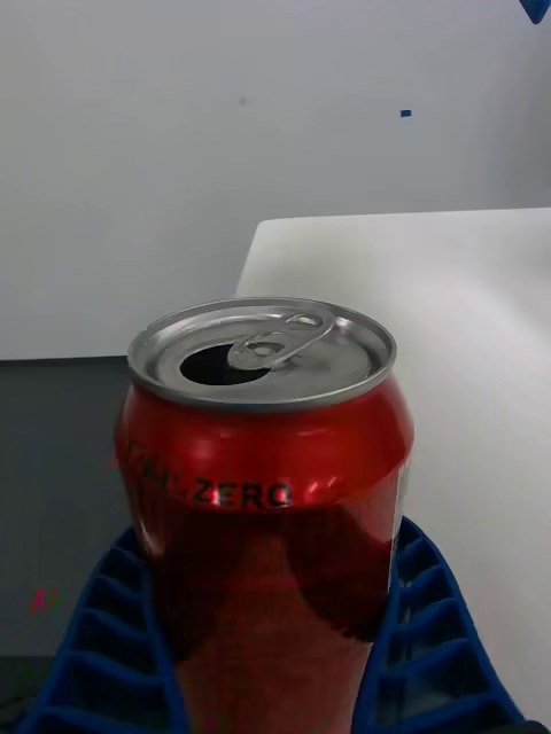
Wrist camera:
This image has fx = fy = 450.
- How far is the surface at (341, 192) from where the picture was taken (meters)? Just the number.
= 1.57
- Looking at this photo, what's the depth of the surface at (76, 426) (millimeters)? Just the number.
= 1712
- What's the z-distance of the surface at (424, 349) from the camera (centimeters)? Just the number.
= 36
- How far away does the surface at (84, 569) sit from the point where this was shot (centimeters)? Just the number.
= 118
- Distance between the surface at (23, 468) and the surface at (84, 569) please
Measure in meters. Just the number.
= 0.53
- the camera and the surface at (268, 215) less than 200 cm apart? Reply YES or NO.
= YES
